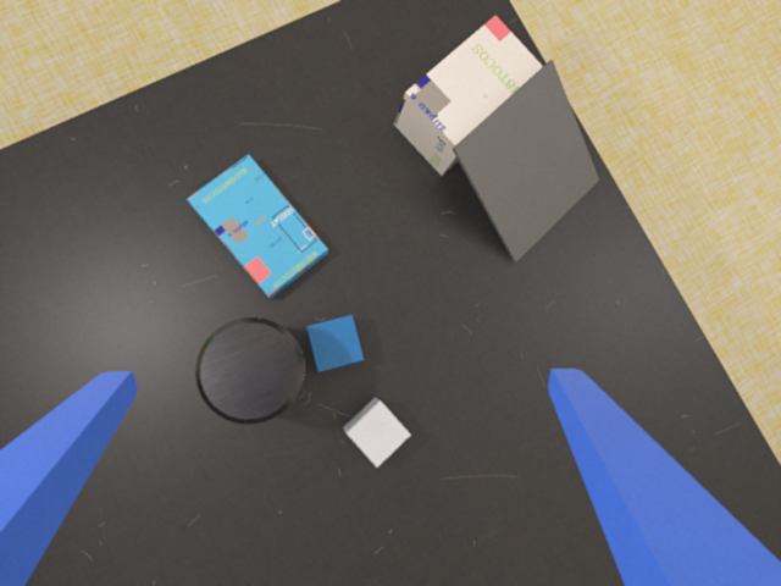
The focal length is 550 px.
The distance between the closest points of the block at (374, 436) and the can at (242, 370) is 52mm.
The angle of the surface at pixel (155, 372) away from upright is 90°.
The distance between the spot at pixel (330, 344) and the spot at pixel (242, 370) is 97mm.
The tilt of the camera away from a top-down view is 11°.
